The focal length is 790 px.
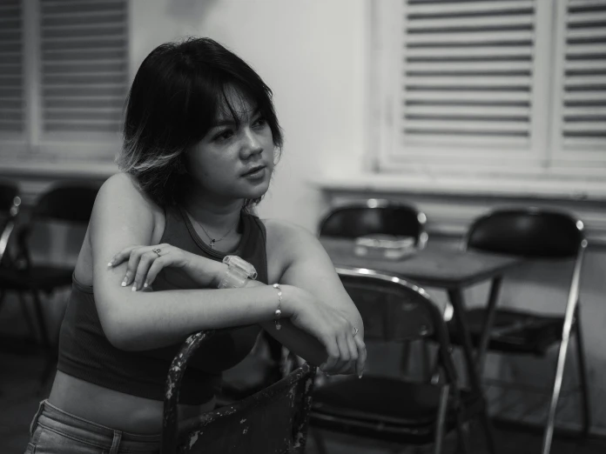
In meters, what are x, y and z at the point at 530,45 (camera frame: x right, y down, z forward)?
(1.11, -0.88, 3.87)

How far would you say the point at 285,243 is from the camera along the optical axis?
64.5 inches

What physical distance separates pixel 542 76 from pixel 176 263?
118 inches

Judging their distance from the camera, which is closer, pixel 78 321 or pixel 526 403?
pixel 78 321

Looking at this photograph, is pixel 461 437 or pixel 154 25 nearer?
pixel 461 437

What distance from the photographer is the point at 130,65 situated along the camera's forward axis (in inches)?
190

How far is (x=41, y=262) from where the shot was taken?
5281 millimetres

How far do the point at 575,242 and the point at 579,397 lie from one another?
79 cm

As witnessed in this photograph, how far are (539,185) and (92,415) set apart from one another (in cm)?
284

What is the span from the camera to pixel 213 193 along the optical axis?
1563 mm

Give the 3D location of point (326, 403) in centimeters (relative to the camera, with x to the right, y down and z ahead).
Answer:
(7, 54, 242)

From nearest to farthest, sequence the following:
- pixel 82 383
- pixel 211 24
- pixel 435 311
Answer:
pixel 82 383
pixel 435 311
pixel 211 24

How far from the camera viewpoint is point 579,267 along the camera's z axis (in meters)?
3.51

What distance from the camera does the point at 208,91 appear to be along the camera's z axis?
1446 millimetres

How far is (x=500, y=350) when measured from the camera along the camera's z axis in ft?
10.7

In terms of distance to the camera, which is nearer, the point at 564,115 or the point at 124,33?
the point at 564,115

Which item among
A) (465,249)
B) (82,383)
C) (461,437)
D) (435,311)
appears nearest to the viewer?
(82,383)

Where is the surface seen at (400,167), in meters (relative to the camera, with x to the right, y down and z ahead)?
(0.51, -0.32, 4.21)

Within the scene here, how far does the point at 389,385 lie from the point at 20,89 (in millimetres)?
3906

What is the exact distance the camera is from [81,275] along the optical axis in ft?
4.88

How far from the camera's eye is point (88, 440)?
1.41 meters

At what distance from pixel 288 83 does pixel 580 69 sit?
4.89 ft

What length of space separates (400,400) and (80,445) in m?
1.26
